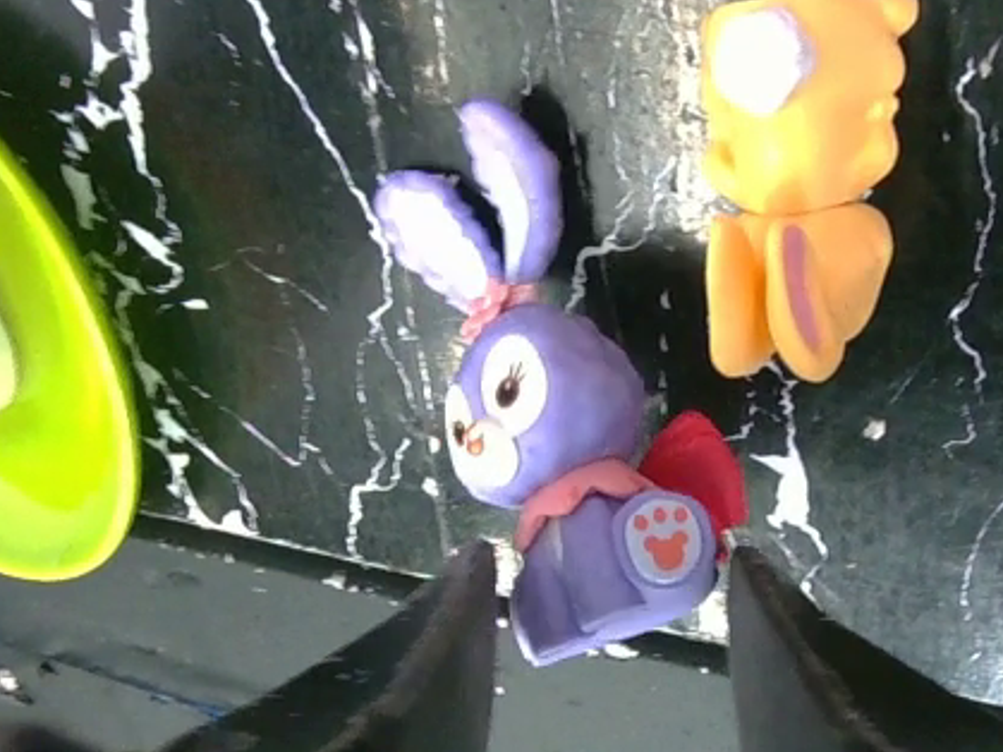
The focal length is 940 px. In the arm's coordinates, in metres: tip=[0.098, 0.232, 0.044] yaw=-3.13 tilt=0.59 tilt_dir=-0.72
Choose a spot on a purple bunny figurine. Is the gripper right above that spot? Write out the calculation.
Purple bunny figurine: pixel (618, 540)
Where the gripper would land: (694, 476)
Gap right in the image ≈ 0.006 m, ignoring height (the point only appears left of the landing spot because of the viewpoint)
Gap up in the image ≈ 0.014 m, ignoring height (the point only appears below the landing spot because of the viewpoint)
Image right, in the arm's axes = (cos(yaw), sin(yaw)) = (cos(-3.13), sin(-3.13)) = (-1.000, -0.012)
Image up, in the arm's axes = (-sin(yaw), cos(yaw)) = (0.012, -1.000)
Move = gap right · image right + gap up · image up = 0.006 · (-1.000, -0.012) + 0.014 · (0.012, -1.000) = (-0.006, -0.014) m
New position = tip + move = (0.098, 0.232) + (-0.006, -0.014) = (0.092, 0.218) m
Length of the move = √((-0.006)² + (-0.014)²) = 0.015 m
Lined up (within 0.02 m)? 0.015 < 0.02, so yes
